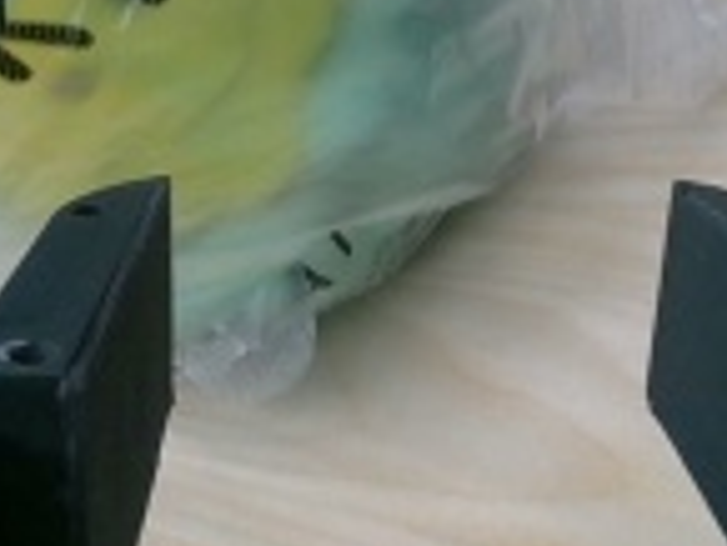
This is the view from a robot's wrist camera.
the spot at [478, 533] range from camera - 191 millimetres
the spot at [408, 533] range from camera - 199 millimetres
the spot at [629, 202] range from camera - 213 millimetres
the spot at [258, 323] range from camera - 202 millimetres
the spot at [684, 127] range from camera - 216 millimetres
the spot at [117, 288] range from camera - 84 millimetres
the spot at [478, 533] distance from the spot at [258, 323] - 53 millimetres
